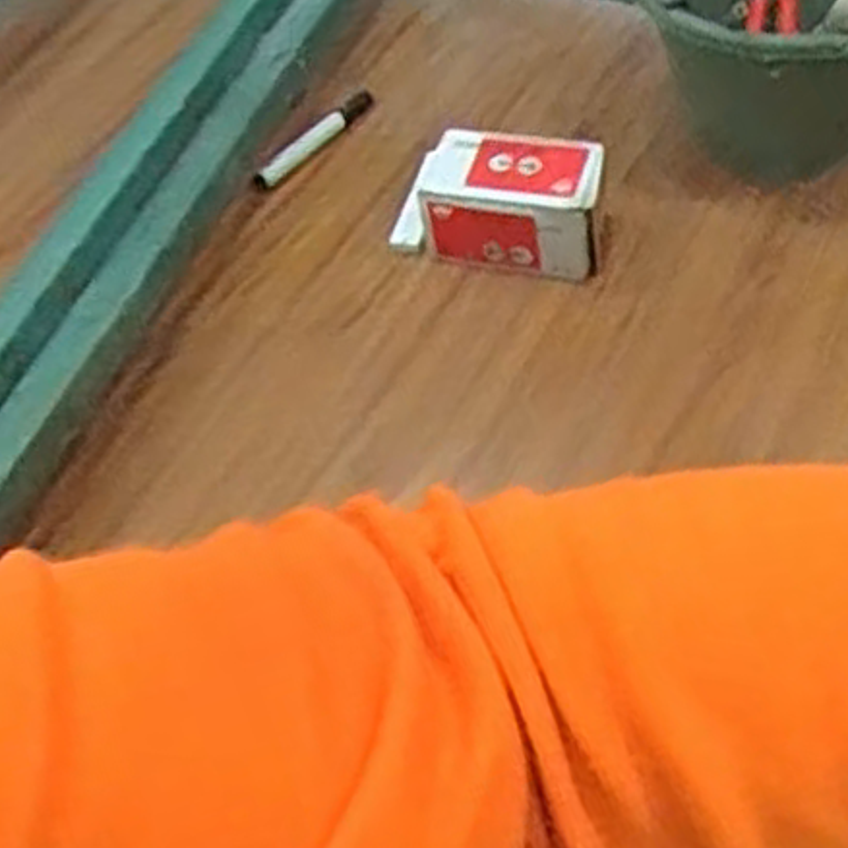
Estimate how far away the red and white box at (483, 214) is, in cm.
104.1
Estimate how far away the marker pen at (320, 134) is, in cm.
116.8
